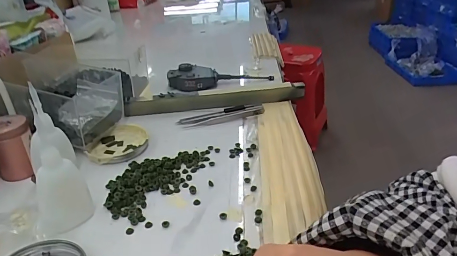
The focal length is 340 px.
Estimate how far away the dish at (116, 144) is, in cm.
45.0
